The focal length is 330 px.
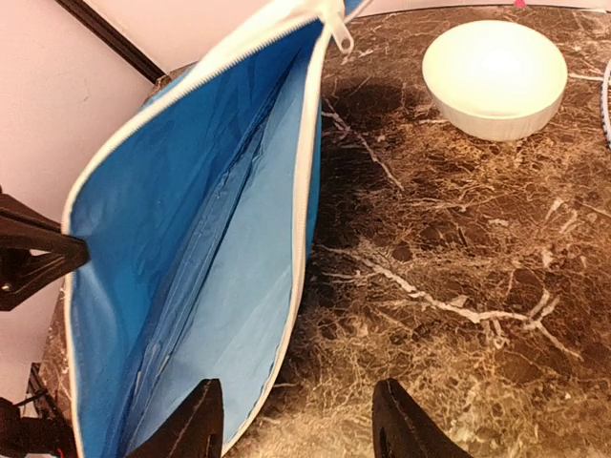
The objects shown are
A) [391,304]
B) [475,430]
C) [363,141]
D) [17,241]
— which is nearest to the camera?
[17,241]

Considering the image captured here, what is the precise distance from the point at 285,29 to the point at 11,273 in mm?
225

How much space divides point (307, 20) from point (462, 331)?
0.724 feet

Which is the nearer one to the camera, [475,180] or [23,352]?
[475,180]

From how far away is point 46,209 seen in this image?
1.722ft

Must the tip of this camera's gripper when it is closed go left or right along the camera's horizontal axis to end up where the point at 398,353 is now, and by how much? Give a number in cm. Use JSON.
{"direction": "right", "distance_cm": 7.4}

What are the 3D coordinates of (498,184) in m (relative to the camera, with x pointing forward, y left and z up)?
(0.227, -0.162, 0.036)

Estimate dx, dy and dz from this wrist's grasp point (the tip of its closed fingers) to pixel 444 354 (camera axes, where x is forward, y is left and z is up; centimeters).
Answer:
(10.9, -10.3, -3.5)

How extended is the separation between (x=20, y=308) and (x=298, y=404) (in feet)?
2.000

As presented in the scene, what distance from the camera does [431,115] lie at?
0.280 m

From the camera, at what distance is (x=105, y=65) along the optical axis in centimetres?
58.9

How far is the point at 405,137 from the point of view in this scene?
0.285 m

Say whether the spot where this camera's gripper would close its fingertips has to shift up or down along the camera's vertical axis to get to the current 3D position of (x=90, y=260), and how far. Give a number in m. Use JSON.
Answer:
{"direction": "up", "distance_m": 0.031}

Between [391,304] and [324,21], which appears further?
[391,304]

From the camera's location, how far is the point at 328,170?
0.313 metres

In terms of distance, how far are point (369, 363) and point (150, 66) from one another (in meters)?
0.767

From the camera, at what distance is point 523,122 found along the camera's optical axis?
0.584ft

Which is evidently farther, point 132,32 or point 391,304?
point 132,32

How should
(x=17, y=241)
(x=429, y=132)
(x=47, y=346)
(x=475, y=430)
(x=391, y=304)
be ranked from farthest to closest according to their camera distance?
(x=47, y=346)
(x=429, y=132)
(x=391, y=304)
(x=475, y=430)
(x=17, y=241)

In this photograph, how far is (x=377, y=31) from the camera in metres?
0.365

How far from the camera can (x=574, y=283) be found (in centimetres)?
17.1

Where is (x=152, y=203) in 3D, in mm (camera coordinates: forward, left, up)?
(210, 100, 18)

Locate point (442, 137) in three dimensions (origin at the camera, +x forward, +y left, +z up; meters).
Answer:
(0.266, -0.131, 0.082)

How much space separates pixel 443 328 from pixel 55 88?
760 millimetres

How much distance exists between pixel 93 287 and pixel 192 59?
0.603 m

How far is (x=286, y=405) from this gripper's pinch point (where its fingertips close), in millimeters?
174

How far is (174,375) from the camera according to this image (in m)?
0.274
